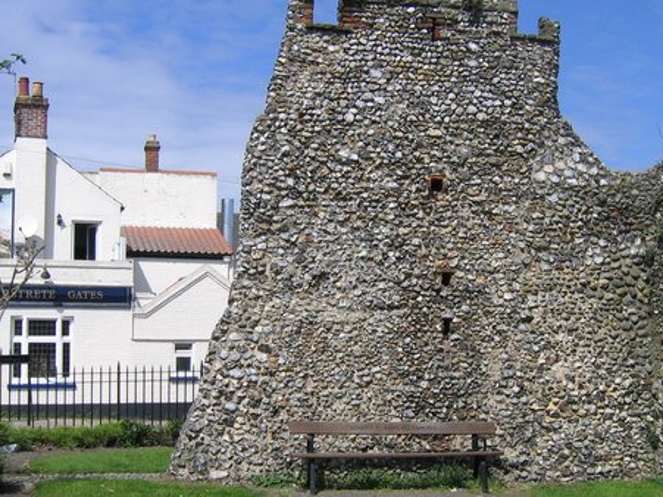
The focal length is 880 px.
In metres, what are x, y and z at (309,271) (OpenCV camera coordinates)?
(-0.32, 0.33, 12.94)

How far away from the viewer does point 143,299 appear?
2726 cm

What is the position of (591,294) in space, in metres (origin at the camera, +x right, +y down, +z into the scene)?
(3.93, 0.70, 13.19)

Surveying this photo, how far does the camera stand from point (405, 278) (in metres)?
13.0

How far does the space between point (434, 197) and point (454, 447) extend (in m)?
3.70

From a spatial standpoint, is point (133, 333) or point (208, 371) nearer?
point (208, 371)

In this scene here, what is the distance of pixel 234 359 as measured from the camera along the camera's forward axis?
12677mm

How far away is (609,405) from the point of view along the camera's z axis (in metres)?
12.9

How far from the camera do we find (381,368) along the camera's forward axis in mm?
12778

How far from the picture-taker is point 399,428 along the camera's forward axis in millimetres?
12167

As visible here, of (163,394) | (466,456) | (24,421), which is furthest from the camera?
(163,394)

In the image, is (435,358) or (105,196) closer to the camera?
(435,358)

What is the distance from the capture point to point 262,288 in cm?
1289

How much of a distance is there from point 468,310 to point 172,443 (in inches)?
308

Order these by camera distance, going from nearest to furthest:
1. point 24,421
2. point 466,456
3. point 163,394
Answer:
point 466,456 < point 24,421 < point 163,394

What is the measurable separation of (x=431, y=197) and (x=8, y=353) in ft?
50.3

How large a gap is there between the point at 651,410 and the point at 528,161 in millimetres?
4177

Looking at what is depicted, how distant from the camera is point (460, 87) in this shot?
1350cm

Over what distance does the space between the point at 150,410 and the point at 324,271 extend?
13156 millimetres

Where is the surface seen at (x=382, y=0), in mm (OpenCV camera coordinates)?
(783, -3755, 13462)

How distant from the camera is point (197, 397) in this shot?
12639 millimetres

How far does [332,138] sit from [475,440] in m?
4.88

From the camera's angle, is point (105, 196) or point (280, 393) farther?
point (105, 196)
